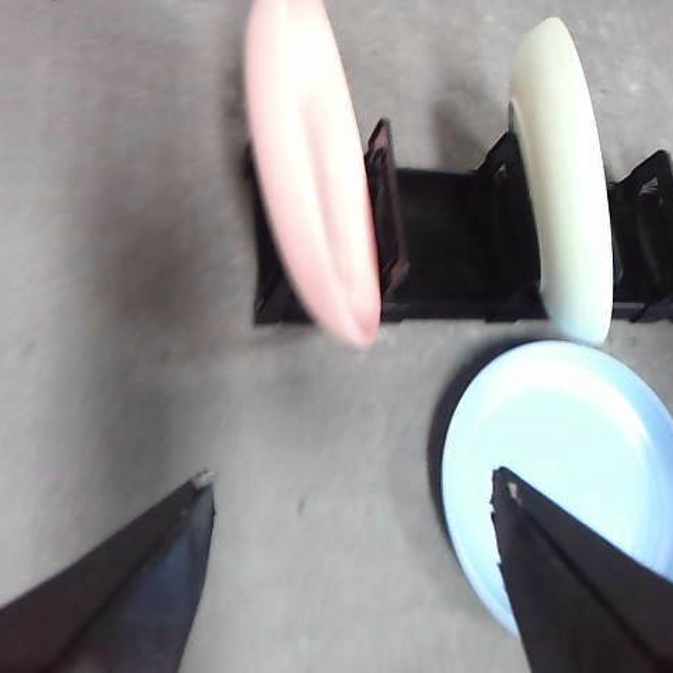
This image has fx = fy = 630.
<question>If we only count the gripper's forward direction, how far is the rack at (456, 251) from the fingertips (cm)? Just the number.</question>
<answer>35.0</answer>
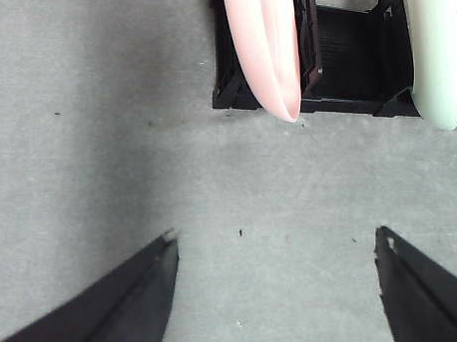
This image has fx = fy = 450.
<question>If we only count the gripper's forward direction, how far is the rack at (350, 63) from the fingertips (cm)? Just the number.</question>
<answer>36.2</answer>
